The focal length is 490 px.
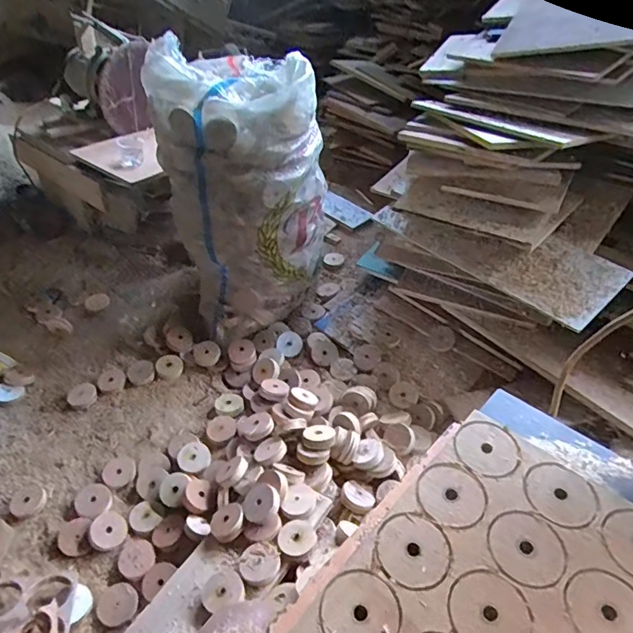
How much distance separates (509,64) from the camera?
1.298 m

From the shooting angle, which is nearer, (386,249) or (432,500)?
(432,500)

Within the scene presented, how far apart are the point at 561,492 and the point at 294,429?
1.933ft

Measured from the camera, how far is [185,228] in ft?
3.985

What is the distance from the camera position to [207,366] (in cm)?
124.6

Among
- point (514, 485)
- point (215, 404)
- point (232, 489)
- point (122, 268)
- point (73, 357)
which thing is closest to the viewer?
point (514, 485)

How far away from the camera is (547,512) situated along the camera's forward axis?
1.501ft

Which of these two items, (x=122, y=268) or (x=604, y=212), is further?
(x=122, y=268)

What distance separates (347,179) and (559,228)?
1.103m

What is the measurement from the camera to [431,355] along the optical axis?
1.226m

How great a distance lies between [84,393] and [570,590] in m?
1.119

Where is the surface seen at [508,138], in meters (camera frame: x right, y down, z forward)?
(0.451, -0.419, 1.156)

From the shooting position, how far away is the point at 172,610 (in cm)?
76.4

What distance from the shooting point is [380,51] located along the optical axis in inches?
96.58

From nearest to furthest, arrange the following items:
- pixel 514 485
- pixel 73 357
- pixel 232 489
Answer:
pixel 514 485, pixel 232 489, pixel 73 357

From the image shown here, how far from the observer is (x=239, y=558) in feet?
2.642

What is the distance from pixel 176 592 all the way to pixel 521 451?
598mm

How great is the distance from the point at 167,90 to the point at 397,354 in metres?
0.777

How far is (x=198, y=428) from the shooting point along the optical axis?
1129 mm

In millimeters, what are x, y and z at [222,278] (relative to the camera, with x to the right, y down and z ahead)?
(-233, -94, 1216)

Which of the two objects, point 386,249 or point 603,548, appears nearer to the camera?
point 603,548

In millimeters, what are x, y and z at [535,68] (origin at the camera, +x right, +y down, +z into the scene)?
(561, -635, 1261)

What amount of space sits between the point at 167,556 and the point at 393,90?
5.877ft
